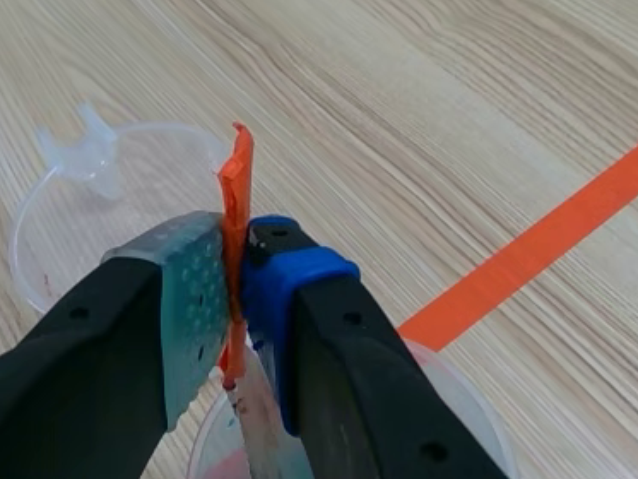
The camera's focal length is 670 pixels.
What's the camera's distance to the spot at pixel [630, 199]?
0.326 meters
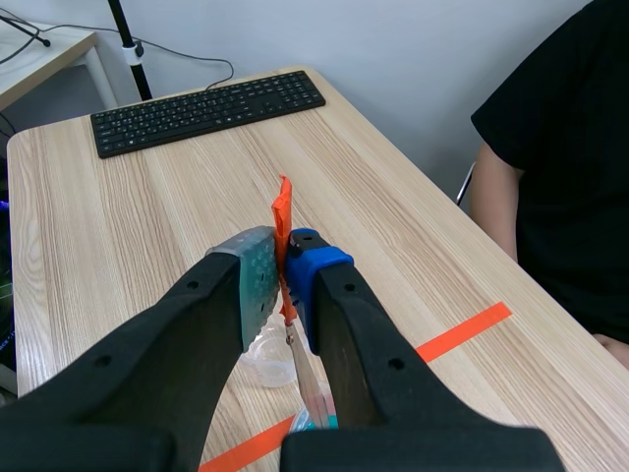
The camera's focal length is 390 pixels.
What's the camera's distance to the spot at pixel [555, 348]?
0.453 meters
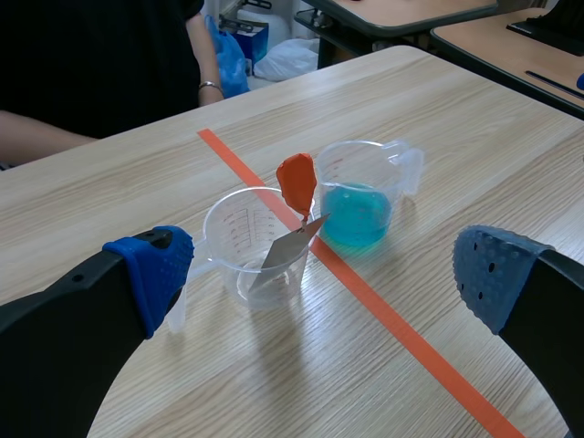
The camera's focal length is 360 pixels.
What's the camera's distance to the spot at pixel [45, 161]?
0.485 meters
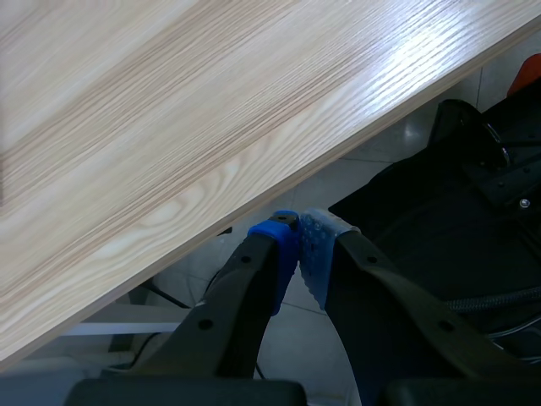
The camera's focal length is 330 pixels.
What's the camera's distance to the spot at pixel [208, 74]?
0.268 meters
